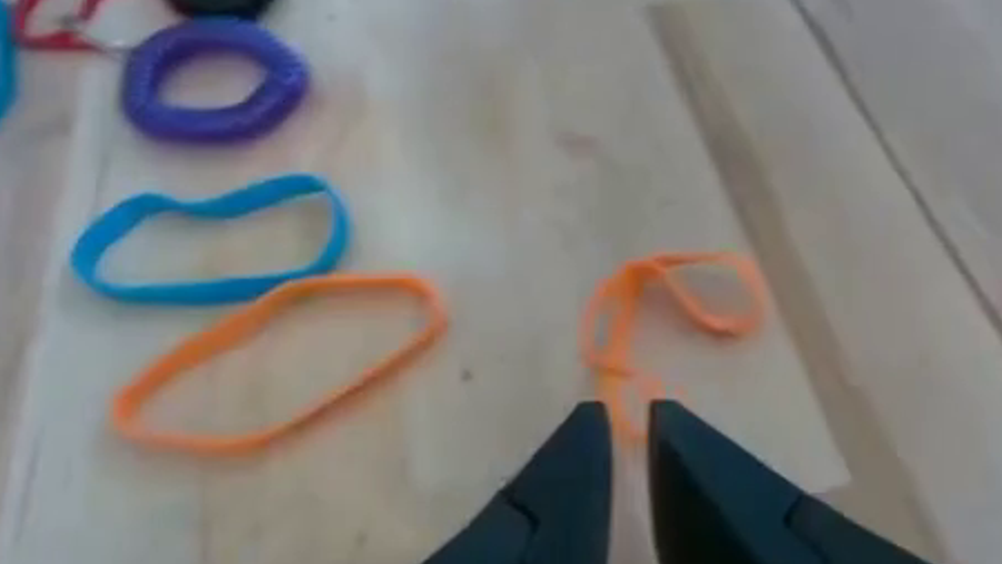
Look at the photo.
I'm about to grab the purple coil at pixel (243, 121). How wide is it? Approximately 0.056 m.
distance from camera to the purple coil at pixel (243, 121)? About 0.205 m from the camera.
